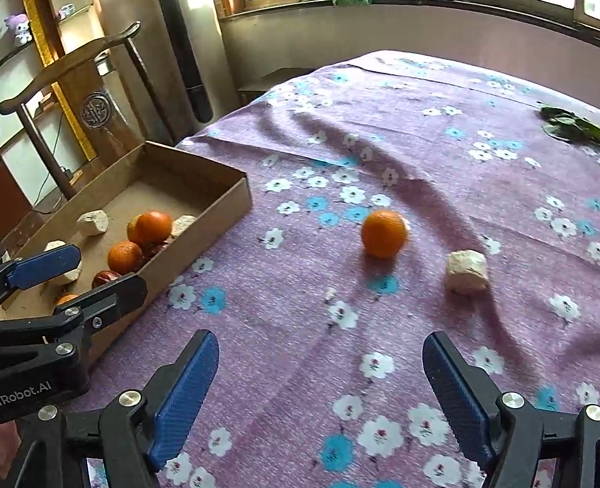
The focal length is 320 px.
Give me the direct distance from pixel (339, 180) to pixel (279, 28). (in millimeters) Answer in JSON. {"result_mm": 1651}
Give me the direct distance from pixel (70, 408) to pixel (214, 441). (in millimeters) Answer in JSON. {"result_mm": 142}
Give me the direct distance from pixel (536, 260) to pixel (289, 117). (in millimeters) Answer in JSON. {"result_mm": 372}
In this picture, how far from the camera is pixel (279, 28) in millimeters? Answer in JSON. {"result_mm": 1486}
Give me the depth of pixel (536, 260). (in millimeters) Answer in JSON. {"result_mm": 200}
